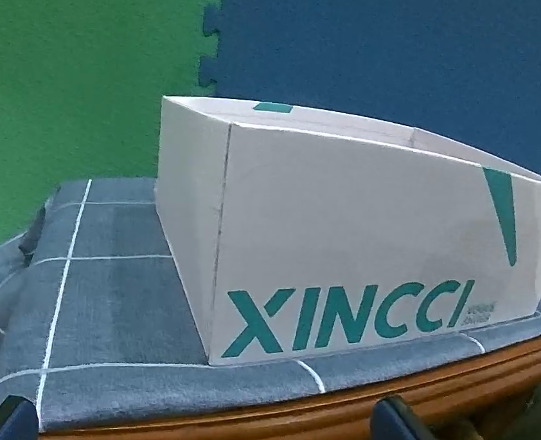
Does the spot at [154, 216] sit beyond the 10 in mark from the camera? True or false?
true
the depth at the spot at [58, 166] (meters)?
That's 0.547 m.
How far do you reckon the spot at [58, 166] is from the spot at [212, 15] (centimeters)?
About 33.2 cm apart.
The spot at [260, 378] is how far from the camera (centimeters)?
Around 19.5 cm.
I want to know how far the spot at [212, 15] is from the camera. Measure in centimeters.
Roughly 54.3 cm.
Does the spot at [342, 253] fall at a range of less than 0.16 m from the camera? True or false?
false
